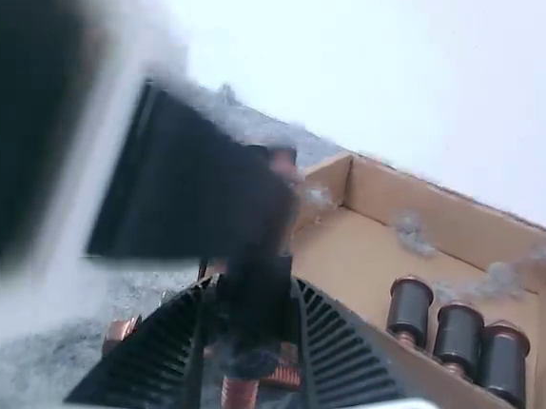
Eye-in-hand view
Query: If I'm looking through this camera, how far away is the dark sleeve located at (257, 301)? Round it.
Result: It's about 11 cm away.
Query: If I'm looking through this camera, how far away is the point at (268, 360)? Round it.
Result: It's about 11 cm away.
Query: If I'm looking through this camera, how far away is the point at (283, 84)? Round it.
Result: It's about 46 cm away.
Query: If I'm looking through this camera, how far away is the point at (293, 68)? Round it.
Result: It's about 45 cm away.
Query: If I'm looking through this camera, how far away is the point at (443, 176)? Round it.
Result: It's about 41 cm away.
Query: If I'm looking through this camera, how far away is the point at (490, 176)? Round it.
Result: It's about 38 cm away.
